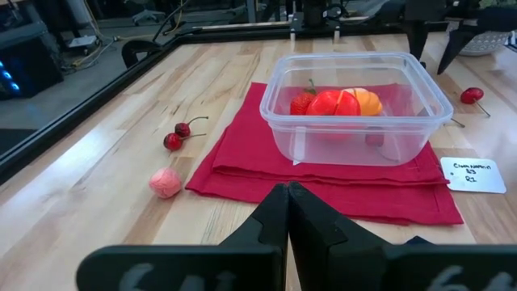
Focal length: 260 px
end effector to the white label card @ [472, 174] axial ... 0.14 metres
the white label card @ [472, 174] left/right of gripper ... right
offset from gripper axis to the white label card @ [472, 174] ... right by 0.20 metres and down by 0.06 metres
